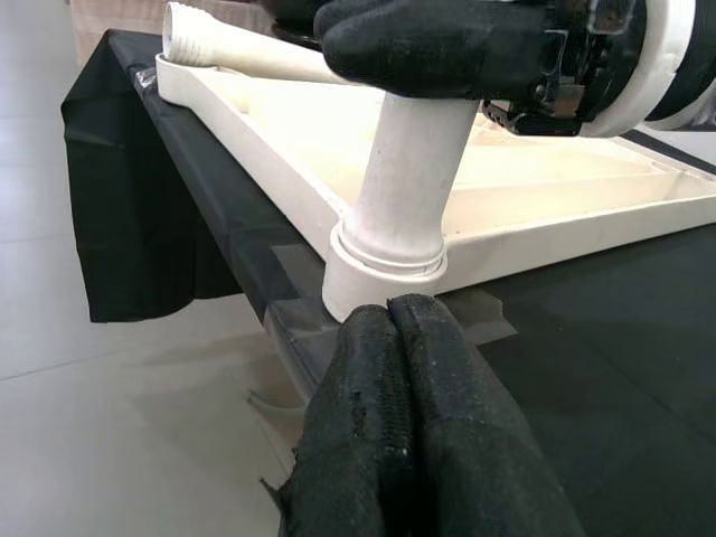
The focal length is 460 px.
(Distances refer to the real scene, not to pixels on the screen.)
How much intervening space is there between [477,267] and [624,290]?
0.413ft

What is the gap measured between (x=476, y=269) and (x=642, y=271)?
0.547 feet

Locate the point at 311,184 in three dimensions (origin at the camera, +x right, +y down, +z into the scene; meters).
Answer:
(-0.029, -0.048, 0.253)

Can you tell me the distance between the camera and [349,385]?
6.7 centimetres

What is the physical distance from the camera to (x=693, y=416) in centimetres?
22.0

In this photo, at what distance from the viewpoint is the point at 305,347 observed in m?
0.205

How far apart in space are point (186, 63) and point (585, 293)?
0.392 meters

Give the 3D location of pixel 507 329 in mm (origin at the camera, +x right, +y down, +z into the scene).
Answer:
(77, 31, 245)

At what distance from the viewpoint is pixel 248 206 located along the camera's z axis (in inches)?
11.93

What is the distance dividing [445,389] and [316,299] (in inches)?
6.86

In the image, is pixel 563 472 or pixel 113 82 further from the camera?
pixel 113 82

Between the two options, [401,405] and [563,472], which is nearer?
[401,405]

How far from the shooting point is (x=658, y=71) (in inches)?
5.42

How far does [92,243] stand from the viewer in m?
0.788

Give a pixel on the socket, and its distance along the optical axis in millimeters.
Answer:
(385, 284), 197 millimeters

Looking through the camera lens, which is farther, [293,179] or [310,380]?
[293,179]

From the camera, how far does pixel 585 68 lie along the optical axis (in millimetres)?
138

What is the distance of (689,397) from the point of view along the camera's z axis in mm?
232
